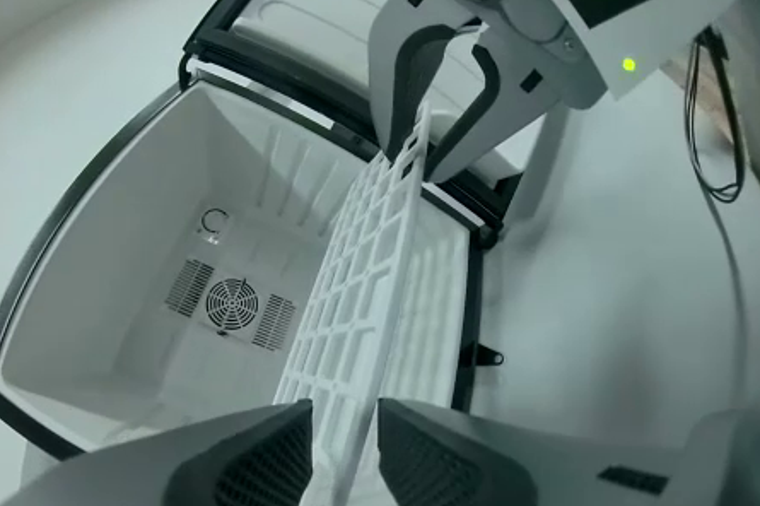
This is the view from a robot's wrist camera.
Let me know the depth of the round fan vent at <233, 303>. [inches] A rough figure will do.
~15 inches.

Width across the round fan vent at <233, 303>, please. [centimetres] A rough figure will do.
~8 centimetres.

